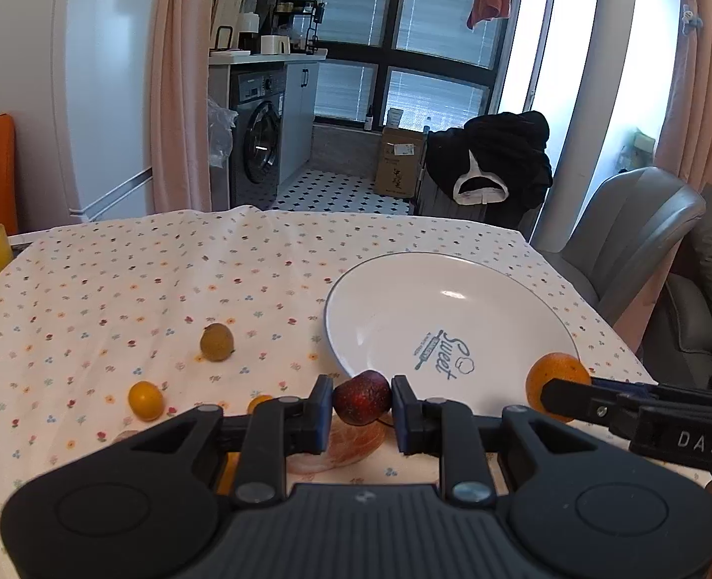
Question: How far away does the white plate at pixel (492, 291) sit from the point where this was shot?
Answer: 33.4 cm.

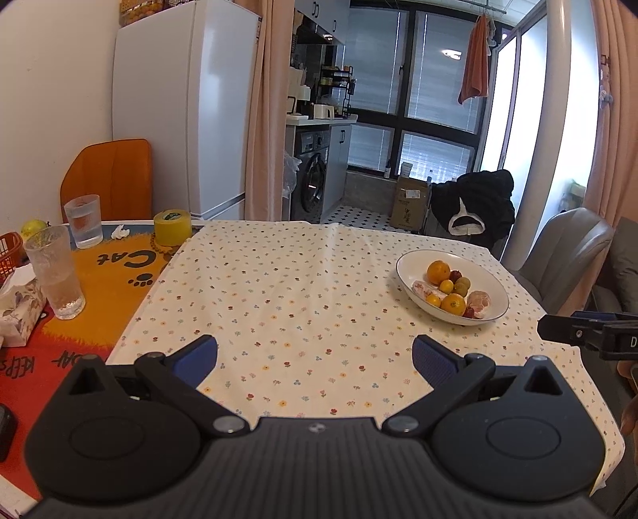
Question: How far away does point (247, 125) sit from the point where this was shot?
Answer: 115.8 cm.

